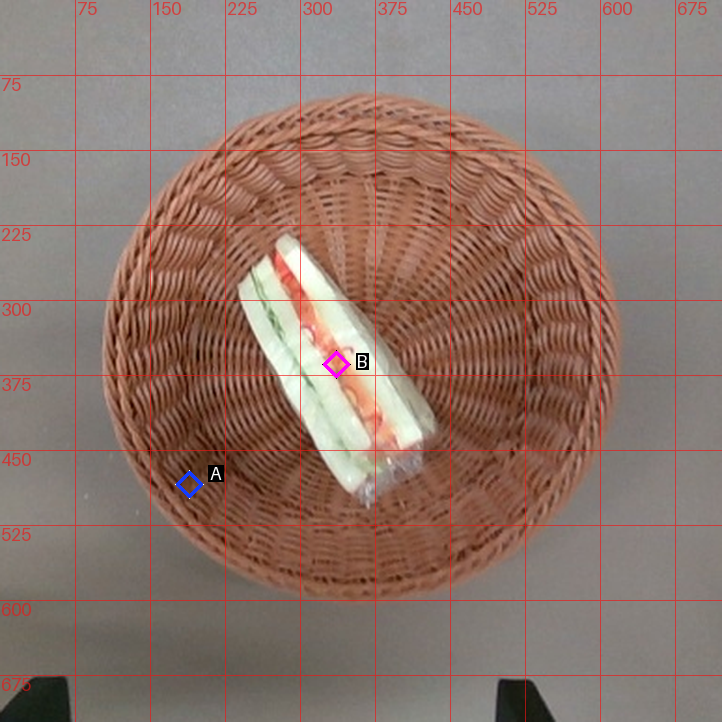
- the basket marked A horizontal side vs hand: left
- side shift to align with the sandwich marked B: right by 1.0 centimetres
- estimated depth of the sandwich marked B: 36.5 centimetres
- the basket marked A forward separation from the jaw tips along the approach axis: 29.0 centimetres
